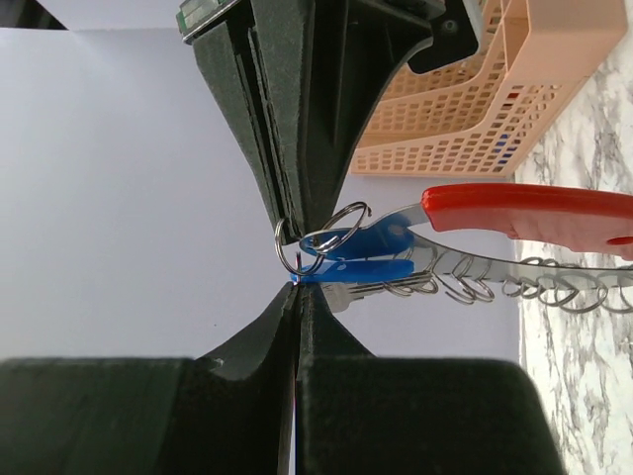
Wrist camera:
[request] Could you estimate how far the point at [134, 263] is from the camera, in mm? Number only.
[reply] 695
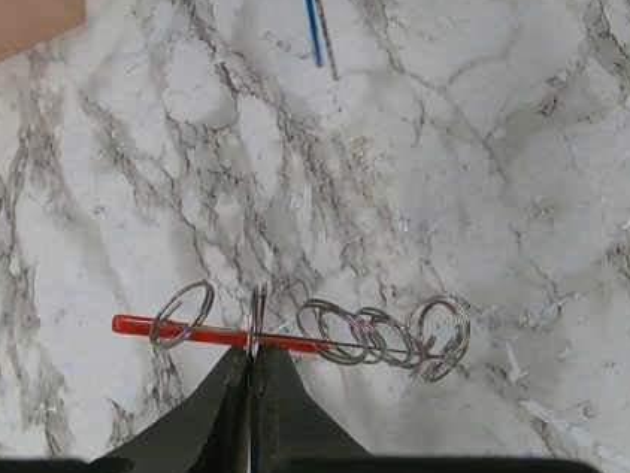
[request] Could you estimate how far the point at [427, 100] is from the camera, in mm? Number only.
[reply] 356
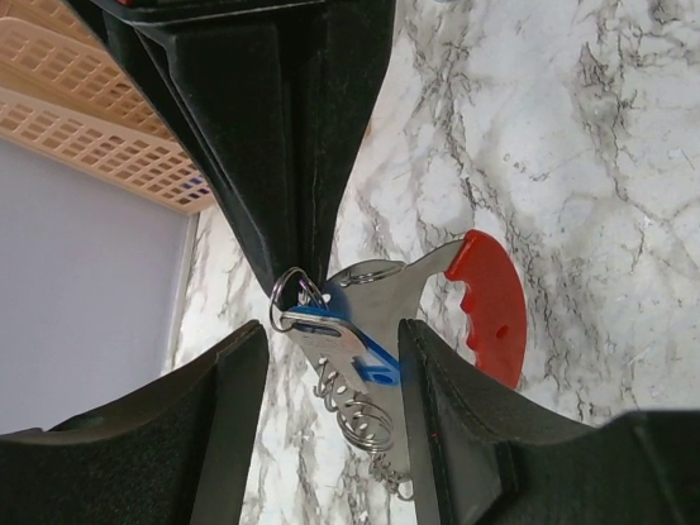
[request] Could you estimate how far the point at [190, 249] is from the camera, in mm? Number only.
[reply] 662
